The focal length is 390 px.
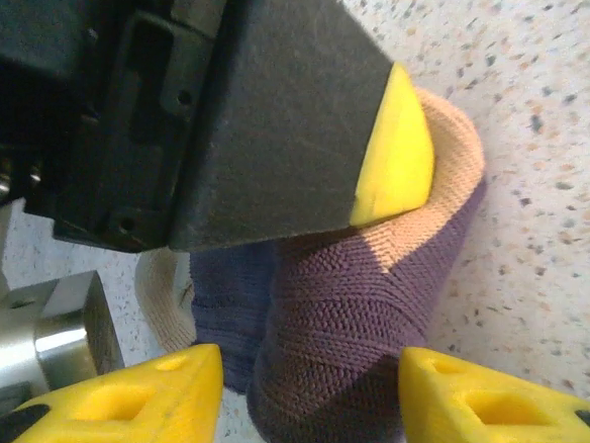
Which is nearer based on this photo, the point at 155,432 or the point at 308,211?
the point at 155,432

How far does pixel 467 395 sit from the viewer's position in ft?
0.221

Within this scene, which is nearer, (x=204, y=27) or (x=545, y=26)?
(x=204, y=27)

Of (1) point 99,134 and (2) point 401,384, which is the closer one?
(1) point 99,134

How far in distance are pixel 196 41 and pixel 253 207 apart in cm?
3.1

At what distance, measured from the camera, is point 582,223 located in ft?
0.344

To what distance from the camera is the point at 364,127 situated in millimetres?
83

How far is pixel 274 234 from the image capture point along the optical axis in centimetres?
7.8

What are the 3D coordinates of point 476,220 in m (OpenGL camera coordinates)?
(0.056, 0.000, -0.120)

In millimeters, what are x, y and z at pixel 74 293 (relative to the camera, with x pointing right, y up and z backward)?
(-55, -18, -97)

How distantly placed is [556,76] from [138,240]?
0.119 meters

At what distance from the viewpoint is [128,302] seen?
0.221 meters

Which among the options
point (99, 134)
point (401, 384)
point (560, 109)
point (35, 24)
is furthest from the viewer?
point (560, 109)

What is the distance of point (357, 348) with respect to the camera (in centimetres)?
9.5

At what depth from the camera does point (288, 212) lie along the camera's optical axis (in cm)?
7.8

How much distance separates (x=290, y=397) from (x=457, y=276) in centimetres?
6.4

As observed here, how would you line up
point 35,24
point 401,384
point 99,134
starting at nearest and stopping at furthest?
point 35,24 < point 99,134 < point 401,384

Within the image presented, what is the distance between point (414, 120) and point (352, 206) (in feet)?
0.086

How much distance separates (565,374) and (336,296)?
6.8 cm

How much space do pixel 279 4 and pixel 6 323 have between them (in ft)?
0.280

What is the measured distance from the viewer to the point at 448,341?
4.87 inches

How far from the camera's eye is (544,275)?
10.9cm

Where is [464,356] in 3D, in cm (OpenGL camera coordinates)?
(5.3, -4.2, -12.0)
